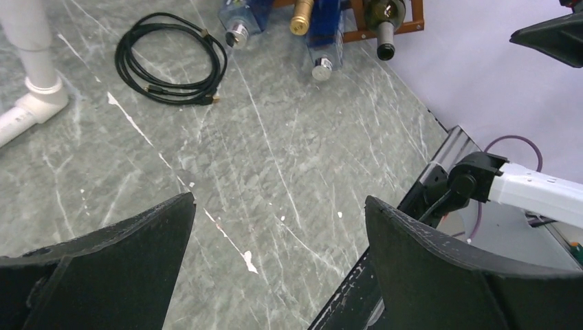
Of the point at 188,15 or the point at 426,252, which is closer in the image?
the point at 426,252

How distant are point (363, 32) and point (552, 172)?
0.566m

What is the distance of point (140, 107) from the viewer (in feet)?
1.401

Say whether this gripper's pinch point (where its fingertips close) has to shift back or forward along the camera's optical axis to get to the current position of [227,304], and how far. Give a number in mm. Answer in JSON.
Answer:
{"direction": "forward", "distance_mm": 224}

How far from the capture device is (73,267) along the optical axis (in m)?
0.067

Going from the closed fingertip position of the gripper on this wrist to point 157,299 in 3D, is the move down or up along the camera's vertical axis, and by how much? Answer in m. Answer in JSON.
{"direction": "down", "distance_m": 0.032}

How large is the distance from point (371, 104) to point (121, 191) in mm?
516

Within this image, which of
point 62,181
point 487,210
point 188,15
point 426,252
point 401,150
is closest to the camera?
point 426,252

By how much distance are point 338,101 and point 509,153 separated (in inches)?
18.86

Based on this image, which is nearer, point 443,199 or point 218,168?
point 218,168

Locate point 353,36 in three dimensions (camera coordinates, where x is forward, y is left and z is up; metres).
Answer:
(0.606, -0.129, 0.267)

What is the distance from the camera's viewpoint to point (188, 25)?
52.4 centimetres

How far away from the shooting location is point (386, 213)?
0.381 ft

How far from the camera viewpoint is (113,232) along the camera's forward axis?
0.092 meters

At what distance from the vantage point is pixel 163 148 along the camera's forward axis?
0.418 metres

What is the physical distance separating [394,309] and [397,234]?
1.09 inches

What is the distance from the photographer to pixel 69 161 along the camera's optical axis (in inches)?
14.21

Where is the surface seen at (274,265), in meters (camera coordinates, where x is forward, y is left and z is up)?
(0.419, 0.023, -0.139)

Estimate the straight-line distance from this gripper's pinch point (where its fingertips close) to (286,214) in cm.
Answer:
31.5

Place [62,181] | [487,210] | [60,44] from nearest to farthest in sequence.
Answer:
[62,181]
[60,44]
[487,210]

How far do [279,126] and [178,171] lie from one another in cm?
19.2

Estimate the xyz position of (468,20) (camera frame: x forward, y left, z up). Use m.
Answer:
(0.648, -0.392, 0.322)

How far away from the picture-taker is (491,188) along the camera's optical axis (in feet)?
1.576

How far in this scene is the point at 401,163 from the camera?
623 millimetres

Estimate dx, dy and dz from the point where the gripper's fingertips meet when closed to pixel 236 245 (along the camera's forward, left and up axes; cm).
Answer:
(25.8, 6.8, -9.0)

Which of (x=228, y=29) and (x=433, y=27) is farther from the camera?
(x=433, y=27)

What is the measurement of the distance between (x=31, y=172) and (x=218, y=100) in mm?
261
